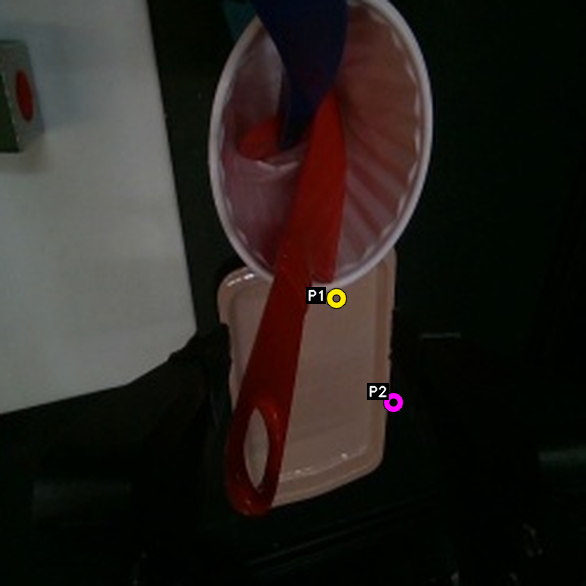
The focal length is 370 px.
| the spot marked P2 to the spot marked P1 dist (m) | 0.133 |
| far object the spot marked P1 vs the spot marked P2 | spot marked P2 |
